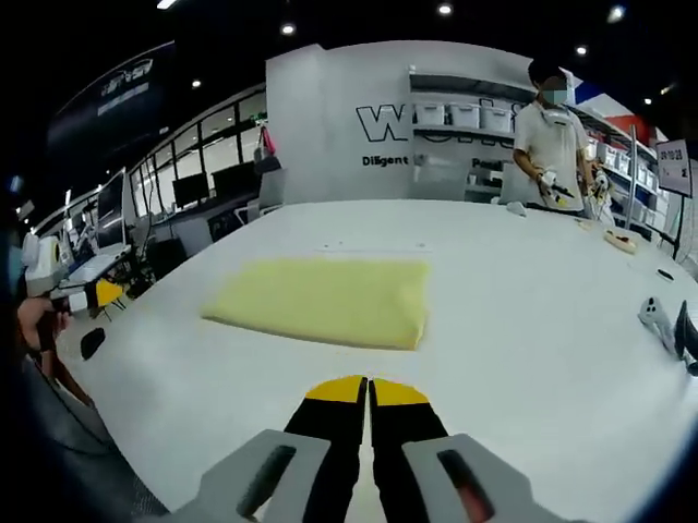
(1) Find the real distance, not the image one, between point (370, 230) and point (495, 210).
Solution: Roughly 571mm.
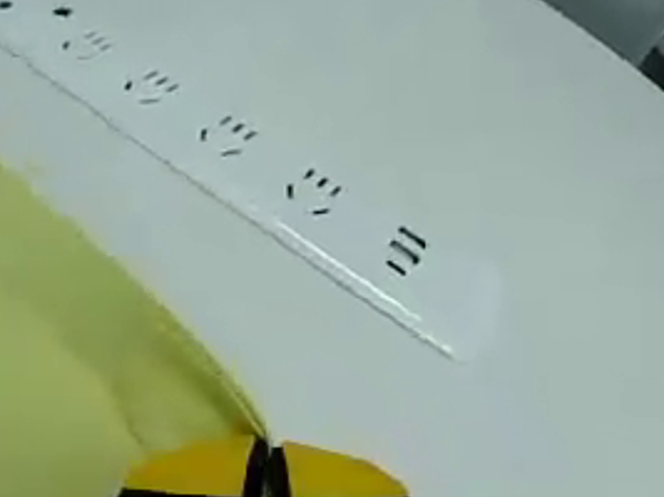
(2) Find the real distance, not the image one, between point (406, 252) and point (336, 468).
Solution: Roughly 116mm.
